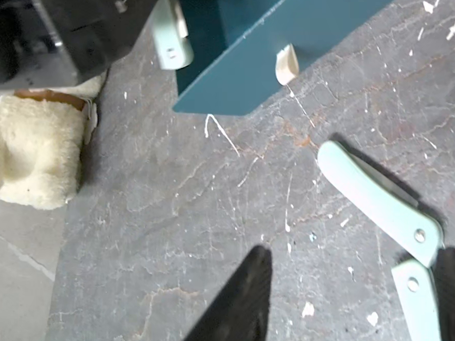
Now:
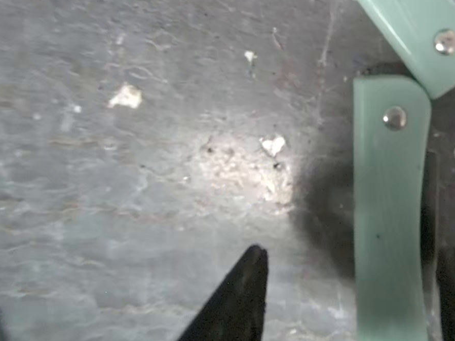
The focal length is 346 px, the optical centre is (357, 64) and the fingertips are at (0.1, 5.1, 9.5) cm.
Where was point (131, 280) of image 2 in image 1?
out of view
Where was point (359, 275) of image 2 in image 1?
out of view
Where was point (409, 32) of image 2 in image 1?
[403, 237]
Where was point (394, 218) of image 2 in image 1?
out of view
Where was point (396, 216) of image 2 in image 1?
out of view
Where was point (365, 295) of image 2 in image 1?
out of view
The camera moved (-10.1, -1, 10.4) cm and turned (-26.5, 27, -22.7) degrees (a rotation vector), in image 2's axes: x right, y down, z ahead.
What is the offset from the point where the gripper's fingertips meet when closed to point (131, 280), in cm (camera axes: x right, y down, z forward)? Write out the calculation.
In image 1: out of view, so can't triangulate
Depth ≈ 12.3 cm
Right of the camera ≈ -8.0 cm
Down from the camera ≈ 7.2 cm
From the fingertips = (right, down, depth) − fingertips = (-8.0, 7.2, 12.3) − (0.1, 5.1, 9.5) = (-8.1, 2.1, 2.8) cm
Between the fingers? no
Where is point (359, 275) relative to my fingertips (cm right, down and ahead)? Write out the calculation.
In image 1: out of view, so can't triangulate
Depth ≈ 10.5 cm
Right of the camera ≈ 0.1 cm
Down from the camera ≈ 6.0 cm
From the fingertips = (right, down, depth) − fingertips = (0.1, 6.0, 10.5) − (0.1, 5.1, 9.5) = (0.0, 0.9, 1.0) cm
Between the fingers? maybe
